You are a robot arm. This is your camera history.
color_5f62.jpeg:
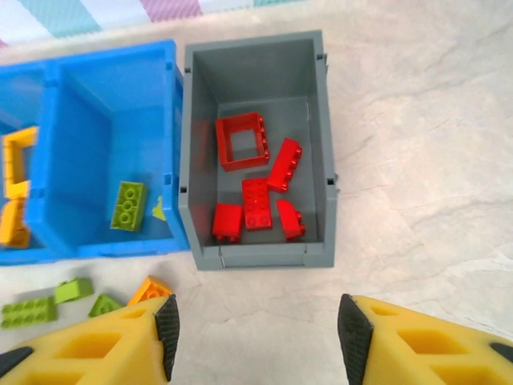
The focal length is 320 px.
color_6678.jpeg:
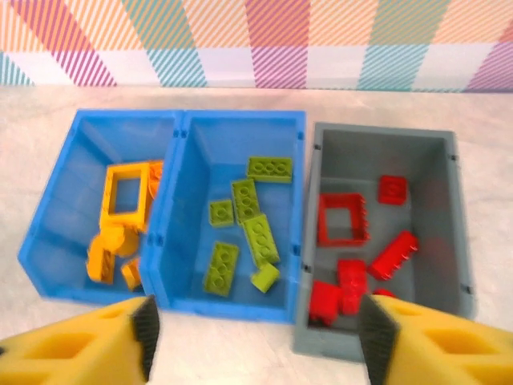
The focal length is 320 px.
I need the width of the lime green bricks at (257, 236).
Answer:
31 mm.
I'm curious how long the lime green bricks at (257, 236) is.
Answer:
60 mm.
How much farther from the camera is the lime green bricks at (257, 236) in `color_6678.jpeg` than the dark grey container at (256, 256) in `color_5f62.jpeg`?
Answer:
63 mm.
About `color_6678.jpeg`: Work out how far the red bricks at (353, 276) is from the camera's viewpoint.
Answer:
379 mm.
